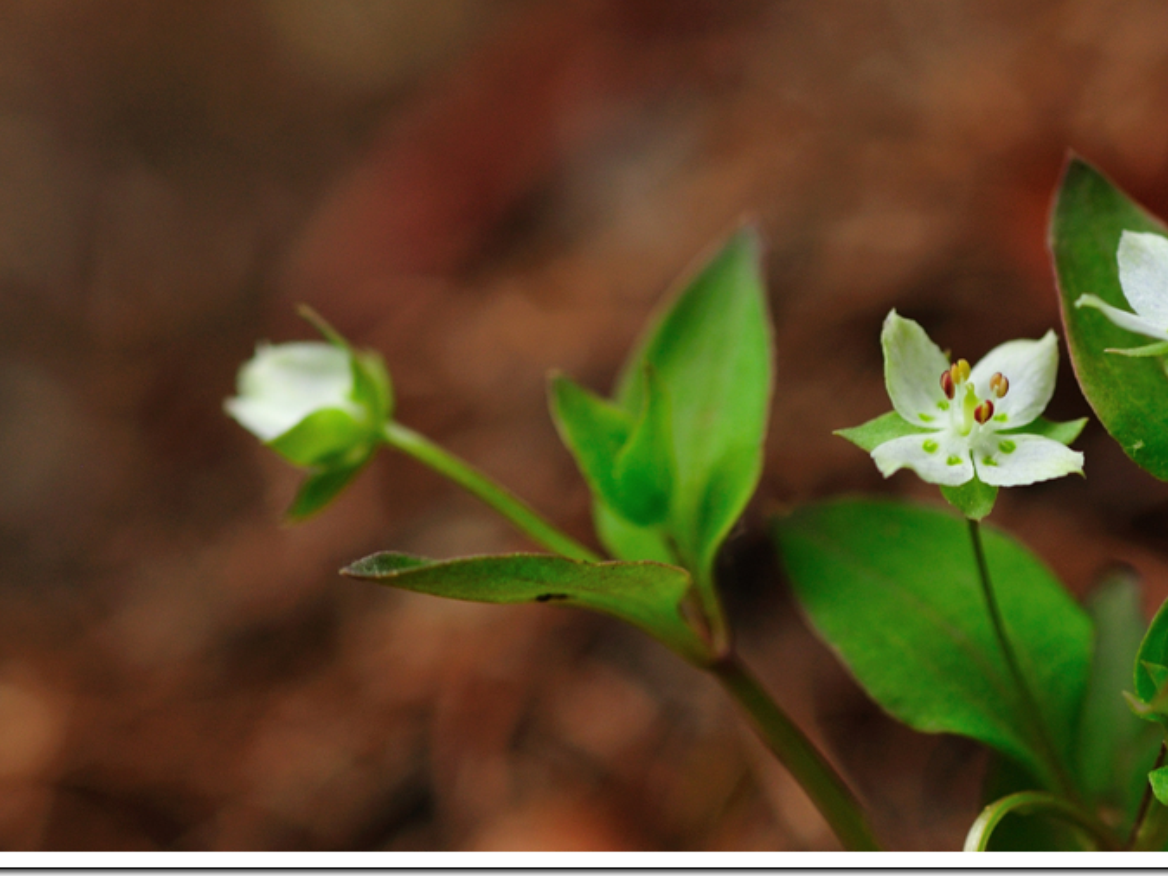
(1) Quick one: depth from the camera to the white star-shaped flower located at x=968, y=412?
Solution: 7 cm
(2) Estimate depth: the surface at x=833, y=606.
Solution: 9 cm
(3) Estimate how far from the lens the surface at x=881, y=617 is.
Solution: 9 cm
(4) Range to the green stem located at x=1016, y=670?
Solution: 8 cm
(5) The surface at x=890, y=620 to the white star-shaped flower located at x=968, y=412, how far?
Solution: 2 cm
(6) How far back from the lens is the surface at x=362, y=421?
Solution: 9 cm
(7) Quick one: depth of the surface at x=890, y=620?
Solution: 9 cm
